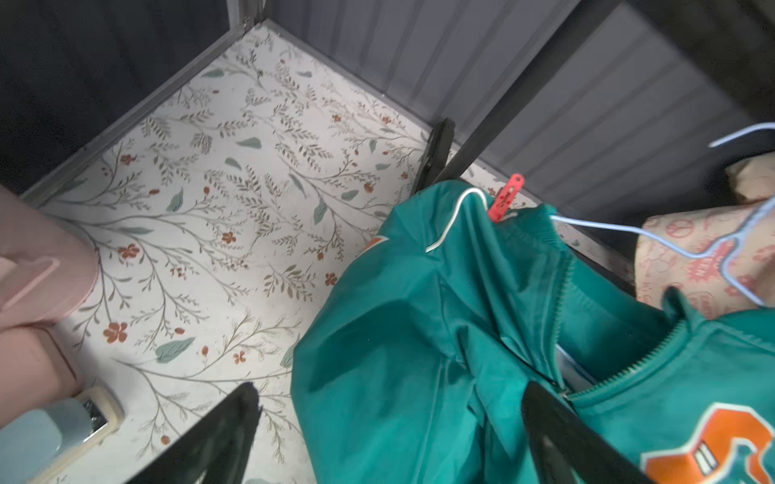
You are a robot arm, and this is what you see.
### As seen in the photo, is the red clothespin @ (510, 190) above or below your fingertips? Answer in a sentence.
The red clothespin @ (510, 190) appears above the fingertips in the photo.

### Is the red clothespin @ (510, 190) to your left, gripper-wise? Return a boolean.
False

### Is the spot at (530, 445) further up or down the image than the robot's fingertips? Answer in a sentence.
The spot at (530, 445) is further down in the image.

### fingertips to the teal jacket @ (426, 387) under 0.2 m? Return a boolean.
True

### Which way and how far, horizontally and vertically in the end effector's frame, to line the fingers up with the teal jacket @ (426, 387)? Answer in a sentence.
The gripper should go 0.022 m right and 0.053 m down.

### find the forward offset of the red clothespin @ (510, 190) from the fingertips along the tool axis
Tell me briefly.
About 0.174 m along the axis.

